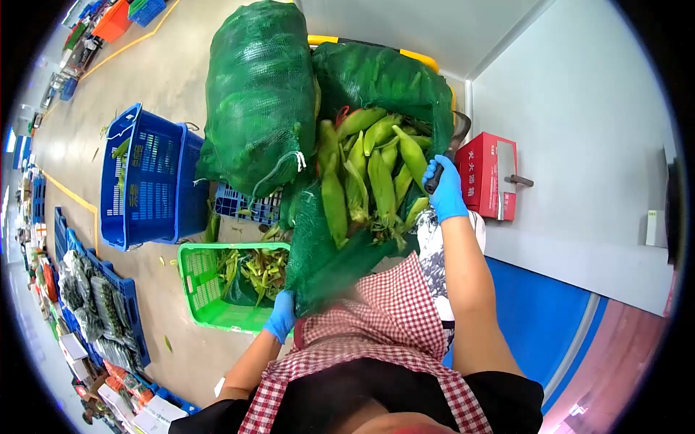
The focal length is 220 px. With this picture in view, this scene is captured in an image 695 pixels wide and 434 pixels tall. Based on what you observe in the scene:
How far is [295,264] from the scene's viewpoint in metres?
0.525

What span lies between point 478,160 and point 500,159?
107 mm

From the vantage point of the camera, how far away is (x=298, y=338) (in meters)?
0.491

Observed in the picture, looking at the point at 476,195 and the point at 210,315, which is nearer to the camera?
the point at 476,195

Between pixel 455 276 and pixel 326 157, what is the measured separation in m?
0.535

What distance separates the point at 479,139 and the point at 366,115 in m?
0.508

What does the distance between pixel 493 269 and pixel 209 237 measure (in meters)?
1.527

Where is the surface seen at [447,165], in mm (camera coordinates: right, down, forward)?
(207, -99, 399)

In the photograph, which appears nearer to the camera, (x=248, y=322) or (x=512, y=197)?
(x=512, y=197)

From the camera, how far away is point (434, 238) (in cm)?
45.1

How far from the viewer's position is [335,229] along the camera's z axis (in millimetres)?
703

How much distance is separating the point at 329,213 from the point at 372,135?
0.316 metres

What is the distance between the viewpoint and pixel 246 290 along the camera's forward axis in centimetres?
113.5

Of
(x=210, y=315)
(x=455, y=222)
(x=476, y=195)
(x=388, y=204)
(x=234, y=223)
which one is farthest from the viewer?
(x=234, y=223)

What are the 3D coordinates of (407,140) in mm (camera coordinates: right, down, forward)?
(235, -271, 760)

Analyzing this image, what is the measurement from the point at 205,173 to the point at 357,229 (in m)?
0.828

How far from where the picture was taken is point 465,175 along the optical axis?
3.029 feet

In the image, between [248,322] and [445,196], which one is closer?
[445,196]

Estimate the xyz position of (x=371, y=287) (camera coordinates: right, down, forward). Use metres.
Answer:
(0.070, 0.179, 0.527)

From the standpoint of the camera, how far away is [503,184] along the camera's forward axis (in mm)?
722

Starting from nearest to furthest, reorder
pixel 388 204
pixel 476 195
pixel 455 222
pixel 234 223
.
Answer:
pixel 455 222 → pixel 388 204 → pixel 476 195 → pixel 234 223

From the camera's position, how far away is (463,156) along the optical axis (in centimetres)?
94.8

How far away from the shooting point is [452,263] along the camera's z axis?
0.346 m
